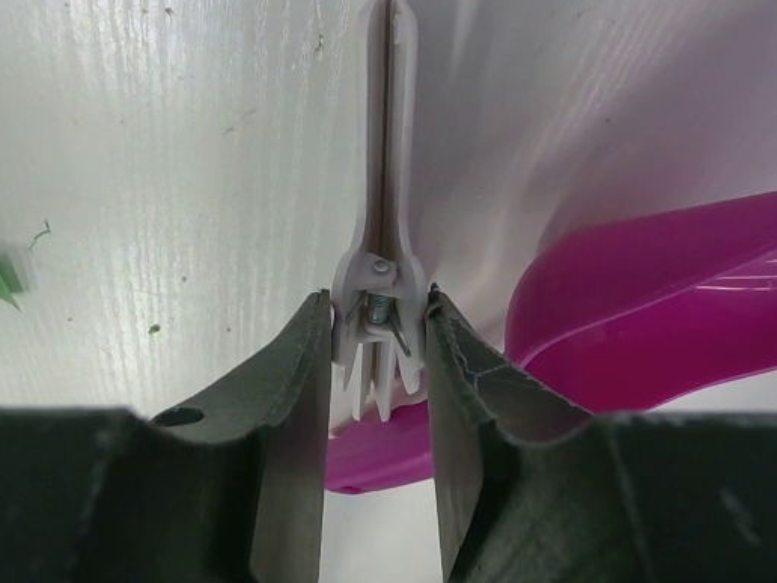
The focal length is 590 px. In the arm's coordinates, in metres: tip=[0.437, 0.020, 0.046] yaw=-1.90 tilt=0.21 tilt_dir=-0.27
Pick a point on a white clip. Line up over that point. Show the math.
White clip: at (380, 291)
Where the gripper would land: (381, 286)
Gap right in the picture ~ -0.001 m
Gap up in the picture ~ -0.001 m
Picture right, in the arm's axes = (cos(yaw), sin(yaw)) = (cos(-1.90), sin(-1.90)) = (-0.323, -0.946)
Picture up, in the arm's axes = (-sin(yaw), cos(yaw)) = (0.946, -0.323)
Move = gap right * picture right + gap up * picture up = -0.001 * (-0.323, -0.946) + (-0.001) * (0.946, -0.323) = (-0.001, 0.001) m
Target = tip + move = (0.437, 0.020) + (-0.001, 0.001) = (0.436, 0.021) m
Distance to move = sqrt((-0.001)**2 + 0.001**2) = 0.001 m
Lined up to begin with (within 0.02 m)? 0.001 < 0.02, so yes
